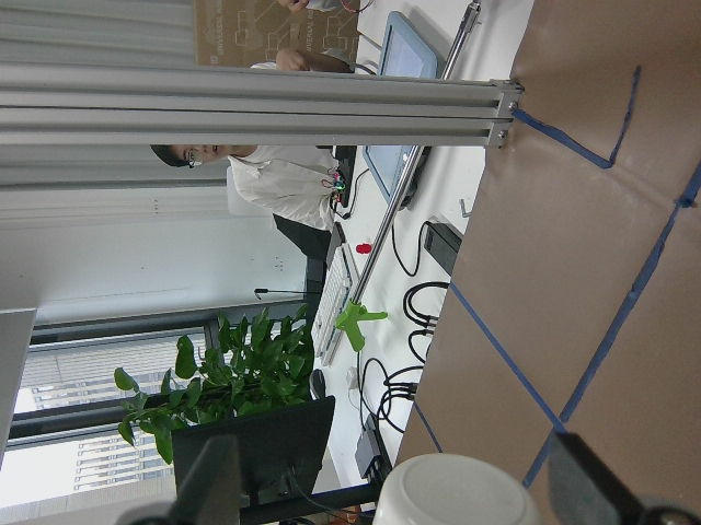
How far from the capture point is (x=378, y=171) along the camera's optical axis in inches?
39.68

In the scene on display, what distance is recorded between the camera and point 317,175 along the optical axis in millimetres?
1579

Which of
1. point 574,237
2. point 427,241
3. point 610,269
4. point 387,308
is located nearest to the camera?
point 610,269

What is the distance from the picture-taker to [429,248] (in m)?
0.826

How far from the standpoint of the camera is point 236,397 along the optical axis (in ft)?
9.282

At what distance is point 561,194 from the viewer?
18.89 inches

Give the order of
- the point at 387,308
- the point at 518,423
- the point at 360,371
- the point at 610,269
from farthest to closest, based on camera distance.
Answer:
the point at 360,371, the point at 387,308, the point at 518,423, the point at 610,269

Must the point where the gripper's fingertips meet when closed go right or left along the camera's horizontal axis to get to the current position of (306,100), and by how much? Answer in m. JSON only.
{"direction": "left", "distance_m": 0.056}

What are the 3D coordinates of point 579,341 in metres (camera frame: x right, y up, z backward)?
(0.208, -0.077, -0.473)

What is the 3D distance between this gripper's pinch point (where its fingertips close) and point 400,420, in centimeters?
86.8

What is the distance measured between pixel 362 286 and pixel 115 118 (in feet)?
2.071

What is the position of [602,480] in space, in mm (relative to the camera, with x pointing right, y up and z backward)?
(57, -51, -117)

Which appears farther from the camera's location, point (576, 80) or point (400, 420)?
point (400, 420)

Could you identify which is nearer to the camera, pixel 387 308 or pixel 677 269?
pixel 677 269

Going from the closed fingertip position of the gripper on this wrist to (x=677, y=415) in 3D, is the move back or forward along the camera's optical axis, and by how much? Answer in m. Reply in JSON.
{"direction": "forward", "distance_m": 0.226}

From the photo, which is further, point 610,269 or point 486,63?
point 486,63

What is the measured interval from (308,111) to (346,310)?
62.5cm

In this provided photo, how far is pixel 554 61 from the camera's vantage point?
0.473 metres

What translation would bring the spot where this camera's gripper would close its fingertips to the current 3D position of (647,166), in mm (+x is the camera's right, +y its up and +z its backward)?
(215, 132, -233)

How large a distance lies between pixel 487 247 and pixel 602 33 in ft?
0.829

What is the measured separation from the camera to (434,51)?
2.537ft

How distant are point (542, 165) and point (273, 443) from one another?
0.778 meters

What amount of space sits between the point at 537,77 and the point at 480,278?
0.776 ft

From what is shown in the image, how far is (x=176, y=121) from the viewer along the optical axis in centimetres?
42.4

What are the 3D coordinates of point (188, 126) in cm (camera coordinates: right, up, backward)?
(-14.2, 11.3, -43.0)

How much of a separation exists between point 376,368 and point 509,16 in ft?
2.541

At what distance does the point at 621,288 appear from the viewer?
1.394ft
